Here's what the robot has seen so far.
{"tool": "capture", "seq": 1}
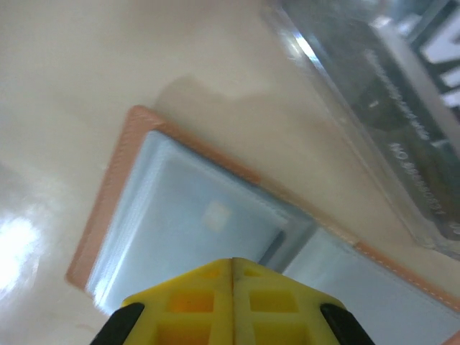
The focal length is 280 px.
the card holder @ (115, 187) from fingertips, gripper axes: Left by 53mm; up by 10mm; forward by 40mm
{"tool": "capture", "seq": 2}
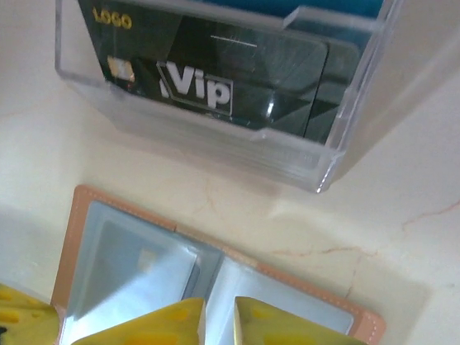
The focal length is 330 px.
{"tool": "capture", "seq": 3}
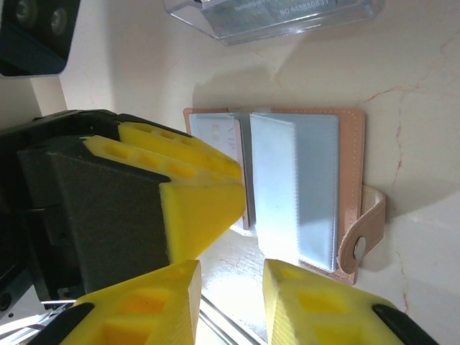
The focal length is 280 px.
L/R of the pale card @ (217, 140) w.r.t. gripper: Left
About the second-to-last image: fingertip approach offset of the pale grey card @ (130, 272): 58mm
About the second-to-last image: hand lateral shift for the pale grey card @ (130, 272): Left by 44mm
